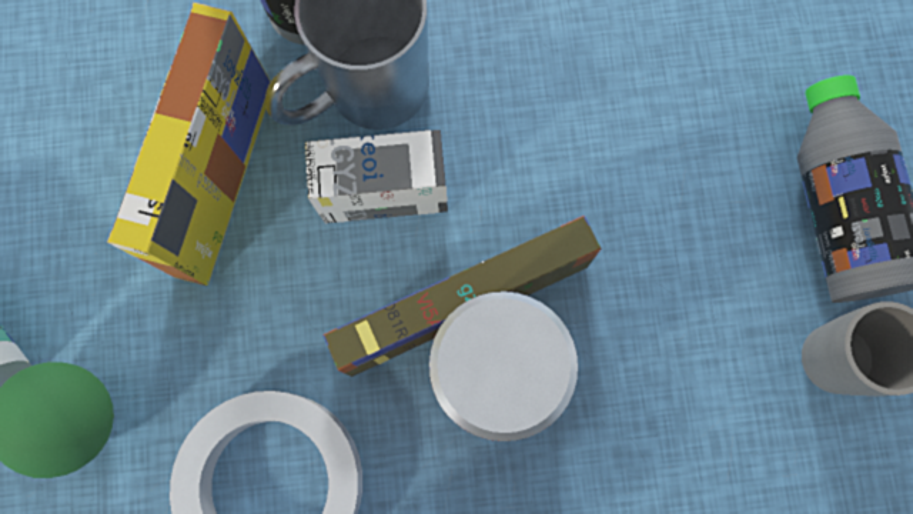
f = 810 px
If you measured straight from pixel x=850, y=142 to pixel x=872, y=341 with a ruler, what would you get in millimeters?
124mm
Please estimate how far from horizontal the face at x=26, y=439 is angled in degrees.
20°
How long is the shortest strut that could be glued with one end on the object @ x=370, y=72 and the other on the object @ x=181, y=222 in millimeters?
20mm
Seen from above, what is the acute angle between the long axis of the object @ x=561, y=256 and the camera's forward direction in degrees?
68°
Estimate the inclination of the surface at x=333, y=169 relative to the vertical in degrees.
90°
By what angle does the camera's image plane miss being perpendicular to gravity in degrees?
12°
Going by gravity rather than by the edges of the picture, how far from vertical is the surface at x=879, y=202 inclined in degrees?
82°
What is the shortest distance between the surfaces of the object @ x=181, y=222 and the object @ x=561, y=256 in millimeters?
93mm
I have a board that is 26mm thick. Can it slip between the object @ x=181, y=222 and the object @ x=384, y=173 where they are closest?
Yep
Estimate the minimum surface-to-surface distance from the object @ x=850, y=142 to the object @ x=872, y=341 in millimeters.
9mm
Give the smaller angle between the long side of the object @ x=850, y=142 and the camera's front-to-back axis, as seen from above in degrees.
5°
